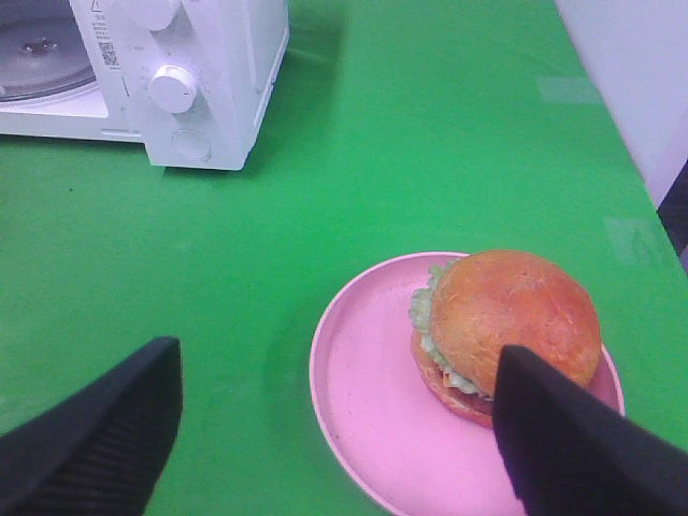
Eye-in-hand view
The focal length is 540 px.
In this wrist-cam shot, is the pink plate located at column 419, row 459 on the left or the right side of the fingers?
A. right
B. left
A.

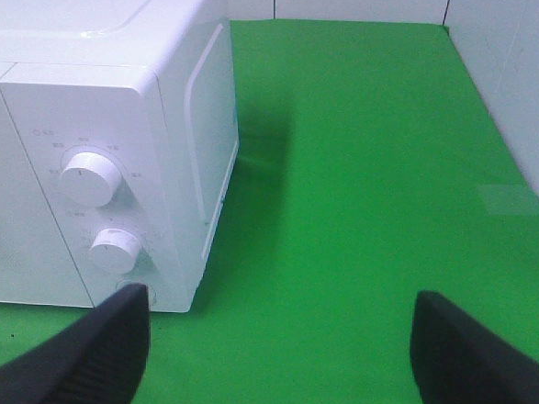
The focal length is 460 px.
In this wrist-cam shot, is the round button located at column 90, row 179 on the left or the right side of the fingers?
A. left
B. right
A.

